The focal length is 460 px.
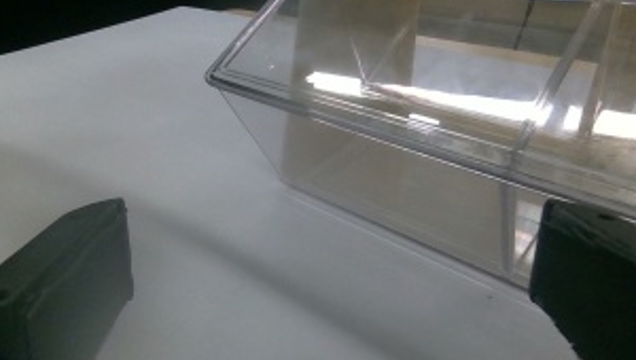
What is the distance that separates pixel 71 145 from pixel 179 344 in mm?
209

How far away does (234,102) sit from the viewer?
0.204 meters

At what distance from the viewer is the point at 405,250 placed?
0.720 ft

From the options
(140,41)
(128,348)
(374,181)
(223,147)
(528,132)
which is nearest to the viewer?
(528,132)

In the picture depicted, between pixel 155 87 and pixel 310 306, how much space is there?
0.297 metres

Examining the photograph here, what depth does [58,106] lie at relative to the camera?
0.378 m

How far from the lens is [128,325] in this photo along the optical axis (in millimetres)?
181

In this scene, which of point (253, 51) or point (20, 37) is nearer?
point (253, 51)

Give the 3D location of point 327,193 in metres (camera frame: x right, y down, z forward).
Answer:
(0.005, 0.007, 0.241)

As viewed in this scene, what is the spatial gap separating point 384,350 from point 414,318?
20mm

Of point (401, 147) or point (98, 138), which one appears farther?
point (98, 138)

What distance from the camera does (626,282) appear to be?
72 millimetres

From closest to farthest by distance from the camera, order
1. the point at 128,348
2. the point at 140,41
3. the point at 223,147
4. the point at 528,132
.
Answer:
the point at 528,132
the point at 128,348
the point at 223,147
the point at 140,41

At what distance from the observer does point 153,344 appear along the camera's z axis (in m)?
0.174

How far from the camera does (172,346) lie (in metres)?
0.173

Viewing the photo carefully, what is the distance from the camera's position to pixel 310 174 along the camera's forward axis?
233mm

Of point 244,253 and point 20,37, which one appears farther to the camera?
point 20,37

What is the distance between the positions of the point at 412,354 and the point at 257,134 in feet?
0.387

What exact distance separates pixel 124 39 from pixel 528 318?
1.771 ft

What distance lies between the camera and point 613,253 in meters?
0.074

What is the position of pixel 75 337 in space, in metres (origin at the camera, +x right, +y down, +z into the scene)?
(-0.037, 0.024, 0.067)

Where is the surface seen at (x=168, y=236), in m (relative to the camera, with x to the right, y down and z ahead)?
(-0.076, 0.029, 0.230)

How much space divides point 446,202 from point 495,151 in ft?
0.164
